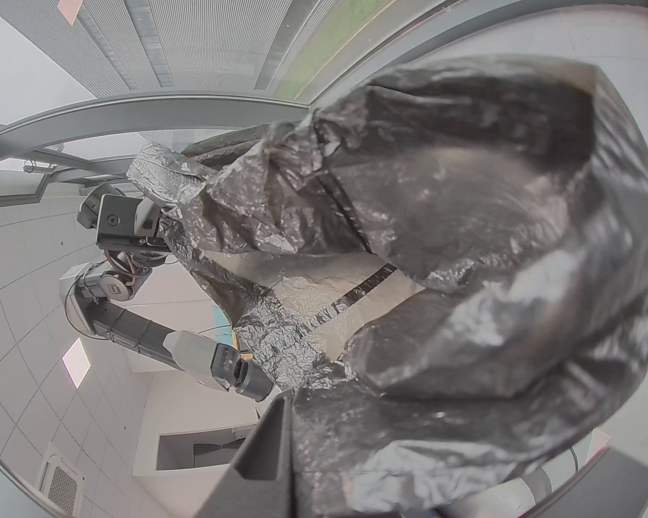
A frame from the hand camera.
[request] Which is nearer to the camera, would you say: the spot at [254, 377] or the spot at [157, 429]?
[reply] spot at [254, 377]
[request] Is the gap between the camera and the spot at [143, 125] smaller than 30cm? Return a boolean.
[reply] False
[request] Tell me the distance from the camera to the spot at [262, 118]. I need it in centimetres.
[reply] 104
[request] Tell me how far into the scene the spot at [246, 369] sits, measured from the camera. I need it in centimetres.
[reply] 43
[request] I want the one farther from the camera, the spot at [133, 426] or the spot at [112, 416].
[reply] spot at [133, 426]
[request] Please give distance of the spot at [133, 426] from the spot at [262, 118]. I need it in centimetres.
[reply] 583
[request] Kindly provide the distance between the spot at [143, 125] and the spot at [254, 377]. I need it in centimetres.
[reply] 120
